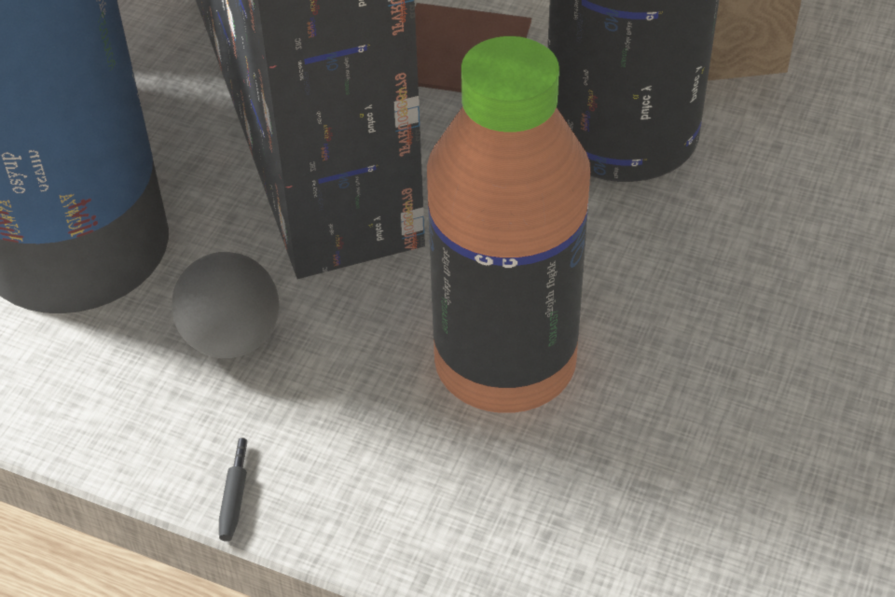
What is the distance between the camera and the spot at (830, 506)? 529 mm.
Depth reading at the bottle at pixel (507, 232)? 485 mm.
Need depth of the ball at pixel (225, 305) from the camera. 548 mm.
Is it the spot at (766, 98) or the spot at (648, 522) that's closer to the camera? The spot at (648, 522).
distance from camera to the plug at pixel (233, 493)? 529 mm.
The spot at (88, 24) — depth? 510 mm.
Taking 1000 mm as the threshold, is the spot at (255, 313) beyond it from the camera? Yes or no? No.
